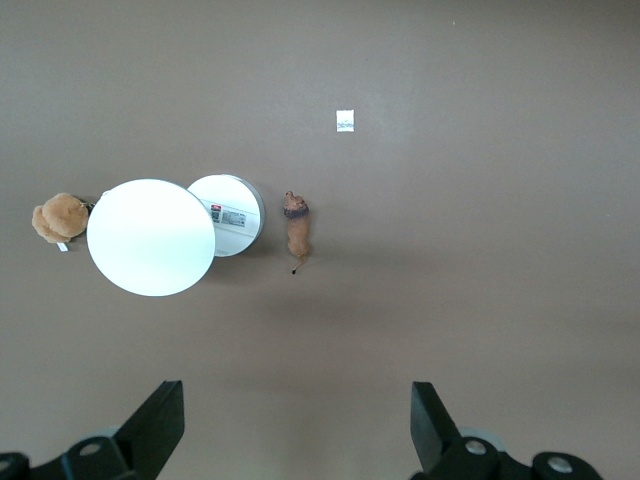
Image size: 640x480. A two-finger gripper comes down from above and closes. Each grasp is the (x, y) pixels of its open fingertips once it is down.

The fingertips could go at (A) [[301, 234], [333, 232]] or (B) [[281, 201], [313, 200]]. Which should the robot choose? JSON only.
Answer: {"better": "B", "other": "finger_hits_object"}

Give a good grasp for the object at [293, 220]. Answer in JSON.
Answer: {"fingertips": [[271, 216], [325, 210]]}

